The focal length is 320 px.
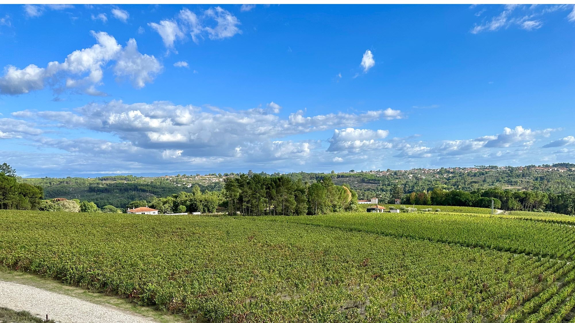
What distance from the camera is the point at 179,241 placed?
38844mm

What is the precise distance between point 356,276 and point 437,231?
3465cm

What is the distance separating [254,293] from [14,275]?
1892cm

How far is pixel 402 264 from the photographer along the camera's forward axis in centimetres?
2864

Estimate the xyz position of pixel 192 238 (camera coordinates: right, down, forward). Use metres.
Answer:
(-12.32, 9.98, 41.19)

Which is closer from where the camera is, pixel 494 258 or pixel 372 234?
pixel 494 258

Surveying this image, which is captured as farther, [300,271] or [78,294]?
[300,271]

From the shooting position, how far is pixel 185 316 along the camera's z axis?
17250mm

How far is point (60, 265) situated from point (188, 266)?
9.06 meters

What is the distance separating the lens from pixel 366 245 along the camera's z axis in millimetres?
39031

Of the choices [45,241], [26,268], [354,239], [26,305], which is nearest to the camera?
[26,305]

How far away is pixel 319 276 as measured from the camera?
79.3ft

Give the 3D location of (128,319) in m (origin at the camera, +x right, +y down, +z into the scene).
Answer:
(-8.05, 7.99, 16.02)

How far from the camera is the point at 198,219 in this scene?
62219mm

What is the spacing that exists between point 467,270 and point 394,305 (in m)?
12.1

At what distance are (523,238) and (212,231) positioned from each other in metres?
45.7

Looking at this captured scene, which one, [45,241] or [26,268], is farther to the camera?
[45,241]

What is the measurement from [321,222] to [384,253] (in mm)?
31710

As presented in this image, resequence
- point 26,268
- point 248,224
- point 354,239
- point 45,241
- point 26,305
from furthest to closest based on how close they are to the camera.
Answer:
point 248,224 > point 354,239 > point 45,241 > point 26,268 > point 26,305

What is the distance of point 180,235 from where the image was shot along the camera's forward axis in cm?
4381

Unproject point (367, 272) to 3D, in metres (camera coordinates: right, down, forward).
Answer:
(6.53, 9.06, 25.94)

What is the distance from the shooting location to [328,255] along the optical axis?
3269cm

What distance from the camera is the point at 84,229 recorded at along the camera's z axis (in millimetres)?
44000
